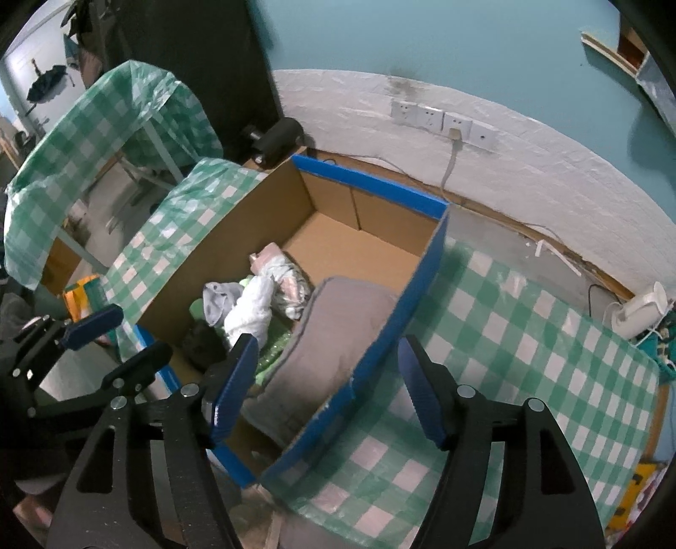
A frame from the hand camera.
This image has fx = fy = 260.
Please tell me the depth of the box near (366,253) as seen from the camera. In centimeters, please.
35.4 cm
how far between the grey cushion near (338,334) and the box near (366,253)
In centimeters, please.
13.1 cm
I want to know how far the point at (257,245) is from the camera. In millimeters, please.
355 mm
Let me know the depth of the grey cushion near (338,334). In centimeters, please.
26.9 cm
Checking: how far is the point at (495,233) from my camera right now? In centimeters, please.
75.4 cm
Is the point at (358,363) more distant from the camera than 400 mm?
Nope
